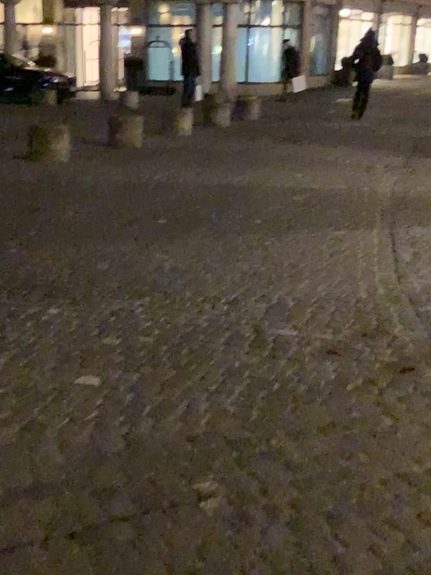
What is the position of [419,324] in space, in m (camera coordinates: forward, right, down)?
(4.29, 0.99, 0.18)

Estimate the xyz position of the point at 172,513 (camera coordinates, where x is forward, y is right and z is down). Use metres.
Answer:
(2.43, -0.12, 0.64)

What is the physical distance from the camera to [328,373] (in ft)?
11.7

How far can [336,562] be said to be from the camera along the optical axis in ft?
7.21

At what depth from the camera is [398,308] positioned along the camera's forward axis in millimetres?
4566

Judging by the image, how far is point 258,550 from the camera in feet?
7.35

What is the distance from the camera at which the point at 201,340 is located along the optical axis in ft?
12.9

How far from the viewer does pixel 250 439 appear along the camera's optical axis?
2.92 m

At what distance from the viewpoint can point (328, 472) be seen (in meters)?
2.70

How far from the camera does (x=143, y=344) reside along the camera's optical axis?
152 inches

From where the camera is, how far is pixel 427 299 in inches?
186
